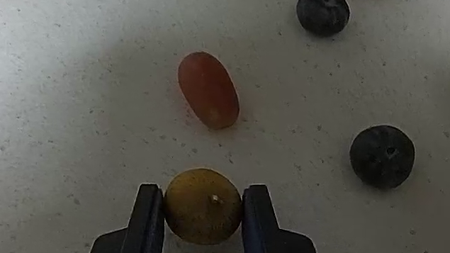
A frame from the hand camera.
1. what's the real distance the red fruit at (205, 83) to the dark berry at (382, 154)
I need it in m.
0.06
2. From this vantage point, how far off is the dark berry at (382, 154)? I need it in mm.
134
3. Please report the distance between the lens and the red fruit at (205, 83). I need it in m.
0.15
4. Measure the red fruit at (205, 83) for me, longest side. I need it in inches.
1
